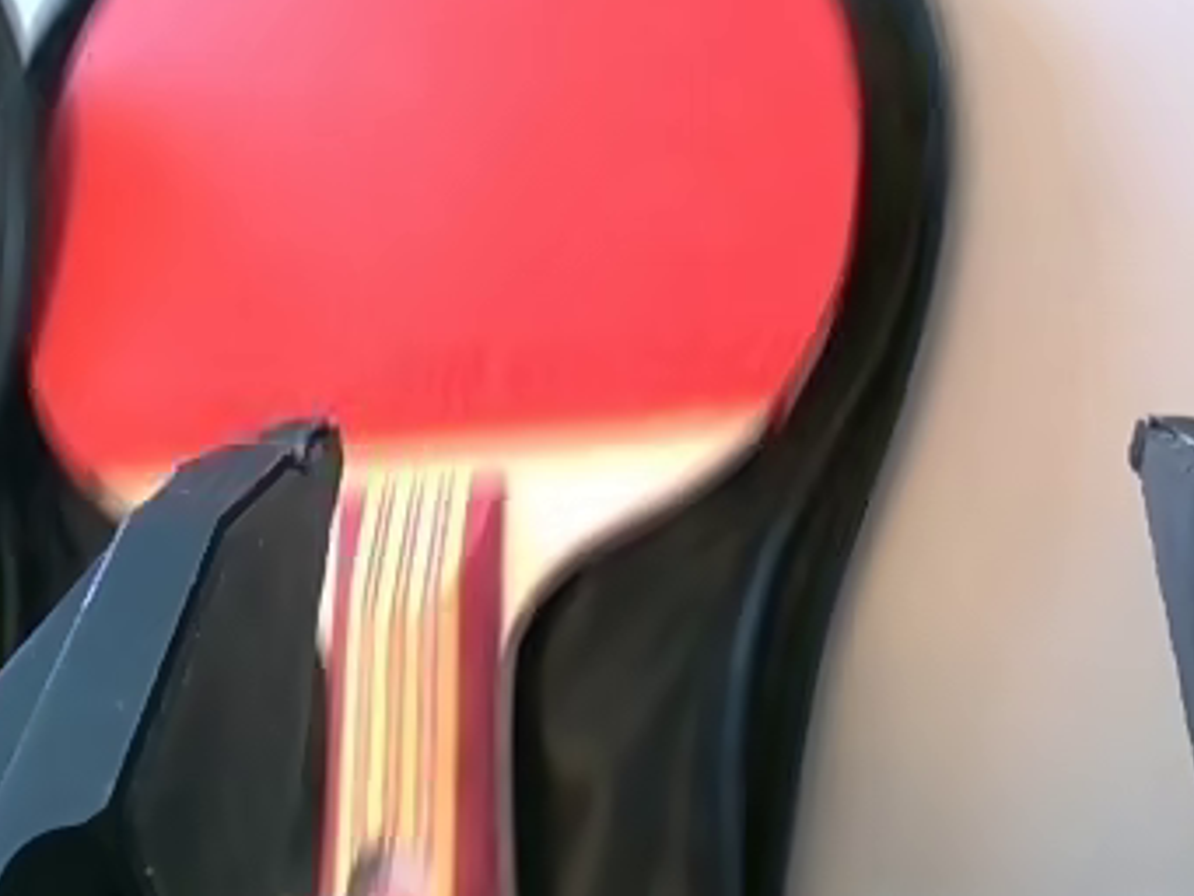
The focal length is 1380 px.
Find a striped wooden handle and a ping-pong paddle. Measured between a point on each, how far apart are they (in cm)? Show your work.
Striped wooden handle: at (418, 701), depth ~ 18.8 cm
Ping-pong paddle: at (456, 117), depth ~ 23.3 cm
Offset in the image plane ~ 8.9 cm
Depth offset = 23.3 - 18.8 = 4.5 cm
Straight-line distance = sqrt(offset in the image plane**2 + depth offset**2) = sqrt(8.9**2 + 4.5**2) = 10.0 cm
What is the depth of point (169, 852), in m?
0.085
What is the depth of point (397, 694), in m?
0.189
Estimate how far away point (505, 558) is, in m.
0.198
